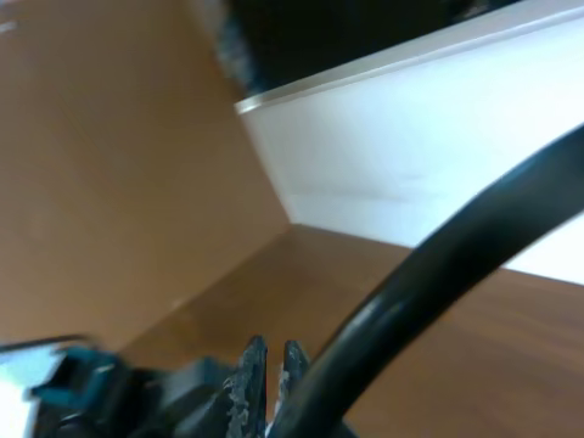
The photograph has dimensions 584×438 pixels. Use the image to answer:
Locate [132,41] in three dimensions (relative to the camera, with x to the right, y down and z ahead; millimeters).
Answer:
(-361, -399, 871)

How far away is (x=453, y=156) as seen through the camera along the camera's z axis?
61.3cm

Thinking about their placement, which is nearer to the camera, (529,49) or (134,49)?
(529,49)

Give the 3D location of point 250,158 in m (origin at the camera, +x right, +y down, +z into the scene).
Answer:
(-0.117, -0.166, 1.087)

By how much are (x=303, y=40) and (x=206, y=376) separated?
0.777m

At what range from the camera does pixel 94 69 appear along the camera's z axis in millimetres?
835

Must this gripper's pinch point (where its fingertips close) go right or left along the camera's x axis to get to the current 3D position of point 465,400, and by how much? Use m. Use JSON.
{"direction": "right", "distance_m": 0.216}

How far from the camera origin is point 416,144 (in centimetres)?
65.6

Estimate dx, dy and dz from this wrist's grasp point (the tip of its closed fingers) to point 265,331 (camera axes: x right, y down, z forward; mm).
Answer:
(-49, 189, 690)

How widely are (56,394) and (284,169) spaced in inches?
32.14

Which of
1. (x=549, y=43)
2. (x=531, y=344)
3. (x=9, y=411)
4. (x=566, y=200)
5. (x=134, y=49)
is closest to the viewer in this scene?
(x=566, y=200)

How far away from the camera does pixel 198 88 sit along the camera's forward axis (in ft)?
3.198

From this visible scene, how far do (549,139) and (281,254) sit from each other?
68.2 cm

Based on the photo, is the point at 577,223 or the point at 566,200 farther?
the point at 577,223

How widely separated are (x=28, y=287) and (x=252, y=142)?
24.96 inches

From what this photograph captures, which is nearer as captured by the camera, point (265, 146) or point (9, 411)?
point (9, 411)

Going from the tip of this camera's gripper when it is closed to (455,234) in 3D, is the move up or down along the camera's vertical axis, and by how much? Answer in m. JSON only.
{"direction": "up", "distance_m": 0.033}

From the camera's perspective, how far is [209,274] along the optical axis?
3.492 feet

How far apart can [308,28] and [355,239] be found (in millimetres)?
487

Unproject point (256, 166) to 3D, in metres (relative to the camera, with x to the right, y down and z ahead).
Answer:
(-0.101, -0.148, 1.103)

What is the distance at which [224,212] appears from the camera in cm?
106.6

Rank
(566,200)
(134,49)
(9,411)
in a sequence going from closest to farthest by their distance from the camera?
(566,200)
(9,411)
(134,49)

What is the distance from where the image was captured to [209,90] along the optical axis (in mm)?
993

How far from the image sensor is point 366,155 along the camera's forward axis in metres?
0.762

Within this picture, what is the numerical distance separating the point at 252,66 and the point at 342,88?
433 millimetres

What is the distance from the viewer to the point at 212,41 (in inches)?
38.60

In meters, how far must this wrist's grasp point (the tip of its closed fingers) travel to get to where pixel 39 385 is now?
0.293
